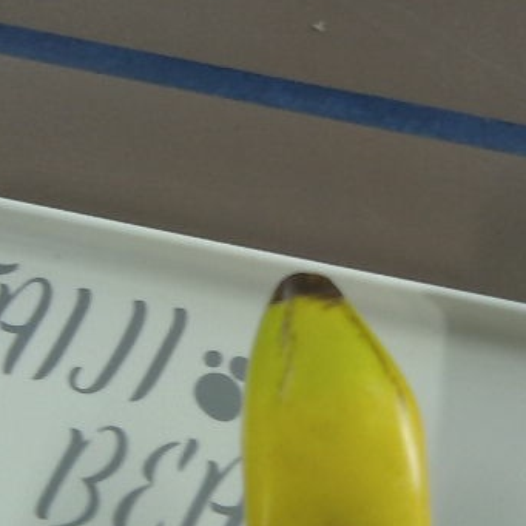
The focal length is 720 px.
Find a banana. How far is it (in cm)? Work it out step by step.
Location: (332, 428)
Edges: (242, 450), (422, 442)
Size in the image = √((422 − 242)² + (450 − 442)²) = 180 px
True size ≈ 3.3 cm
Distance from the camera = focal length × true size ÷ size in the image = 720 × 3.3 ÷ 180 = 13.2 cm
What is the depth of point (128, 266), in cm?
20.7
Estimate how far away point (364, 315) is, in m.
0.203
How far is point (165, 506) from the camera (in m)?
0.196
